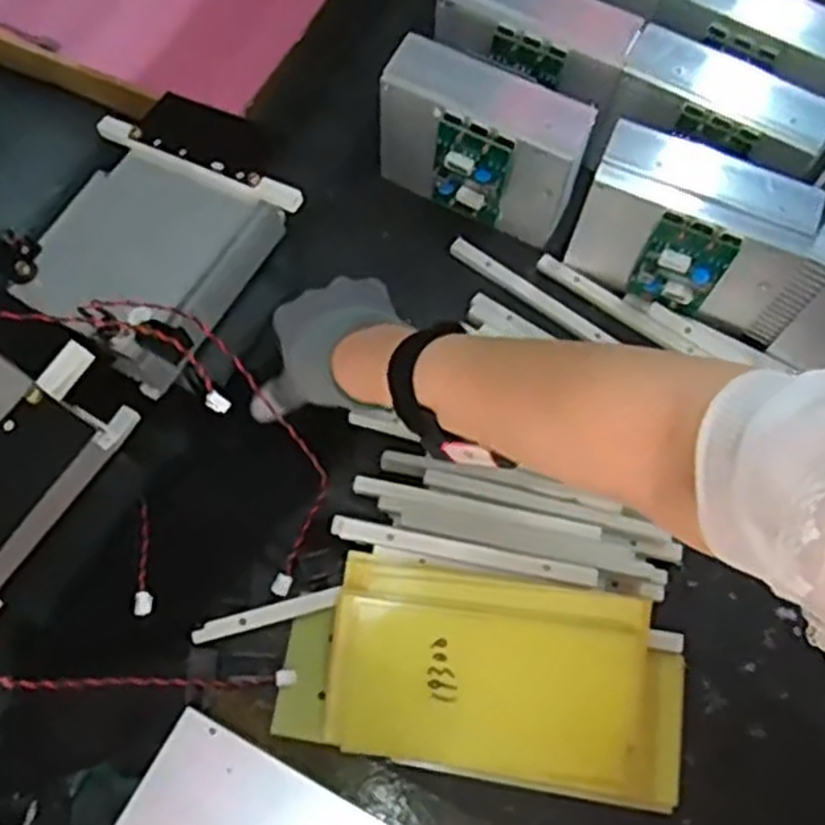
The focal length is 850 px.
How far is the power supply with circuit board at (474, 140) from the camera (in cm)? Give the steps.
Edges: (379, 96), (576, 179)
True size ≈ 17.0 cm
Apparent size = √((576 - 379)² + (179 - 96)²) = 214 px
Depth = focal length · true size / apparent size = 850 · 17.0 / 214 = 67.5 cm
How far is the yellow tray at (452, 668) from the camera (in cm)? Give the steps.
Edges: (288, 637), (684, 710)
True size ≈ 27.3 cm
Apparent size = √((684 - 288)² + (710 - 637)²) = 403 px
Depth = focal length · true size / apparent size = 850 · 27.3 / 403 = 57.6 cm
